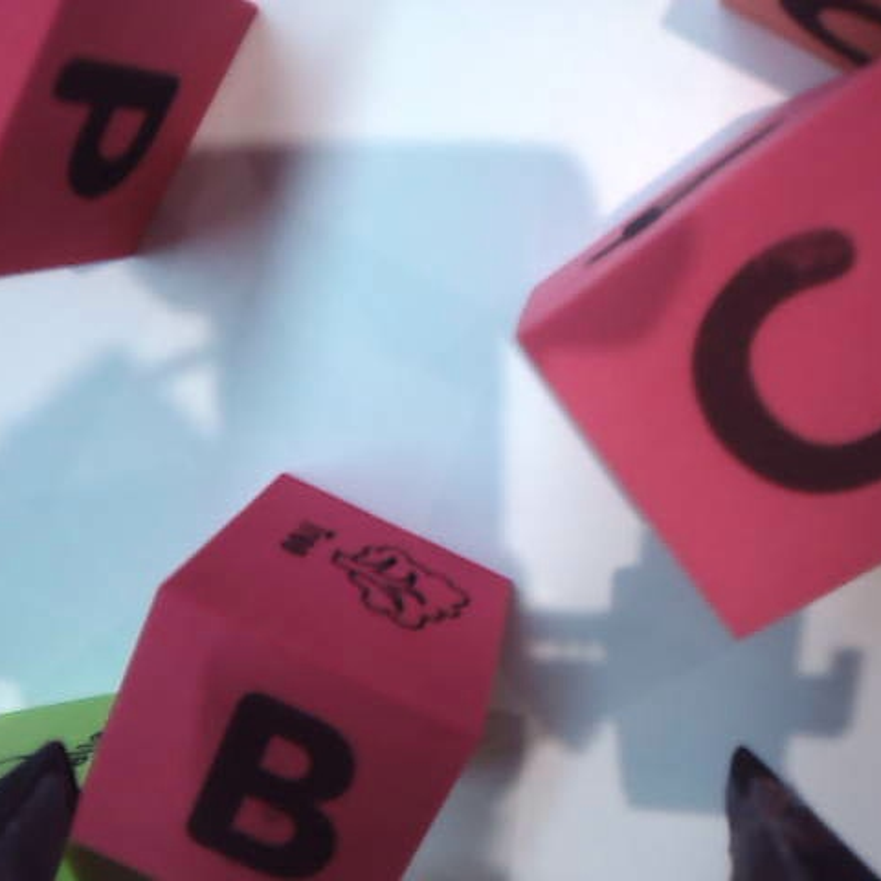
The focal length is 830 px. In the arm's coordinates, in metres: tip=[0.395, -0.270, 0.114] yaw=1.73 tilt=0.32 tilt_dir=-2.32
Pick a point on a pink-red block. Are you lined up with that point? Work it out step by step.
Pink-red block: pixel (797, 356)
Spot straight below the gripper: (460, 635)
Gap right in the image ≈ 0.042 m
Gap up in the image ≈ 0.047 m
Image right, in the arm's axes = (cos(yaw), sin(yaw)) = (cos(1.73), sin(1.73)) = (-0.159, 0.987)
Image up, in the arm's axes = (-sin(yaw), cos(yaw)) = (-0.987, -0.159)
Move = gap right * image right + gap up * image up = 0.042 * (-0.159, 0.987) + 0.047 * (-0.987, -0.159) = (-0.053, 0.034) m
New position = tip + move = (0.395, -0.270) + (-0.053, 0.034) = (0.342, -0.236) m
Length of the move = sqrt((-0.053)^2 + 0.034^2) = 0.063 m
Lined up (within 0.02 m)? 0.063 >= 0.02, so no
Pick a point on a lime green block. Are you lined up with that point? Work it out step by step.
Lime green block: pixel (2, 744)
Spot straight below the gripper: (460, 635)
Gap right in the image ≈ -0.101 m
Gap up in the image ≈ -0.047 m
Image right, in the arm's axes = (cos(yaw), sin(yaw)) = (cos(1.73), sin(1.73)) = (-0.159, 0.987)
Image up, in the arm's axes = (-sin(yaw), cos(yaw)) = (-0.987, -0.159)
Move = gap right * image right + gap up * image up = -0.101 * (-0.159, 0.987) + (-0.047) * (-0.987, -0.159) = (0.062, -0.092) m
New position = tip + move = (0.395, -0.270) + (0.062, -0.092) = (0.457, -0.362) m
Length of the move = sqrt(0.062^2 + (-0.092)^2) = 0.111 m
Lined up (within 0.02 m)? 0.111 >= 0.02, so no
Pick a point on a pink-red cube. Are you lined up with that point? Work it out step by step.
Pink-red cube: pixel (39, 120)
Spot straight below the gripper: (460, 635)
Gap right in the image ≈ -0.053 m
Gap up in the image ≈ 0.072 m
Image right, in the arm's axes = (cos(yaw), sin(yaw)) = (cos(1.73), sin(1.73)) = (-0.159, 0.987)
Image up, in the arm's axes = (-sin(yaw), cos(yaw)) = (-0.987, -0.159)
Move = gap right * image right + gap up * image up = -0.053 * (-0.159, 0.987) + 0.072 * (-0.987, -0.159) = (-0.063, -0.064) m
New position = tip + move = (0.395, -0.270) + (-0.063, -0.064) = (0.332, -0.334) m
Length of the move = sqrt((-0.063)^2 + (-0.064)^2) = 0.090 m
Lined up (within 0.02 m)? 0.090 >= 0.02, so no
